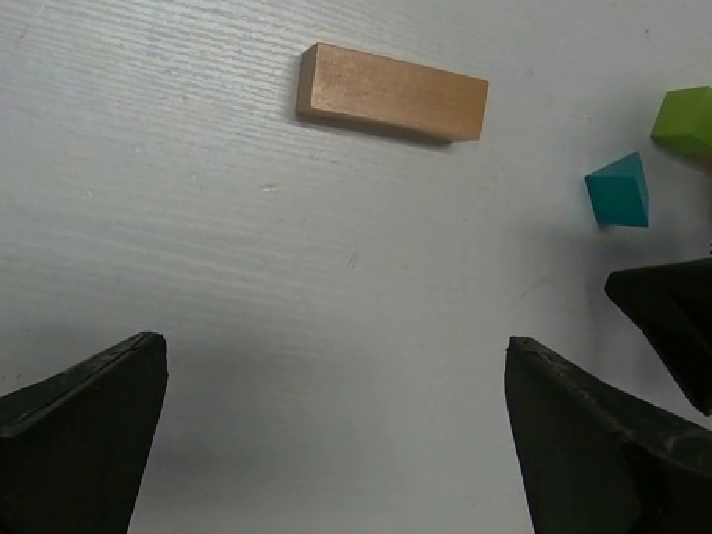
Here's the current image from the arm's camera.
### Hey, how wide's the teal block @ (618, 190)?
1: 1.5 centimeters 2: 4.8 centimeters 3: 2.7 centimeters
3

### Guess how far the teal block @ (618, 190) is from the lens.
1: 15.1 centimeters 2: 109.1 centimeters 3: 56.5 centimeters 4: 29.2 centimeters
4

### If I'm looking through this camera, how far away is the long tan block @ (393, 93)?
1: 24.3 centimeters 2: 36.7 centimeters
1

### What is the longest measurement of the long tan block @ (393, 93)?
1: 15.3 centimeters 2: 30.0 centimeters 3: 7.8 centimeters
3

